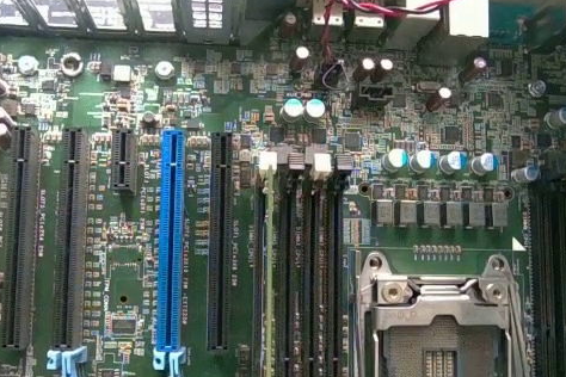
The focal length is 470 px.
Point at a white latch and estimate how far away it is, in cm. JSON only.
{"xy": [269, 159], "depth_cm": 18.8}
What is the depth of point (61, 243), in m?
0.194
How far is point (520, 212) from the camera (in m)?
0.213
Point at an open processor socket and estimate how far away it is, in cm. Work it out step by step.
Location: (441, 358)
Edge pixels: (353, 367), (530, 372)
Size in the image = √((530 − 353)² + (372 − 367)²) = 177 px
Actual size ≈ 7.9 cm
Distance = focal length × actual size ÷ size in the image = 470 × 7.9 ÷ 177 = 21.0 cm
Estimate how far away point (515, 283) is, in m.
0.209
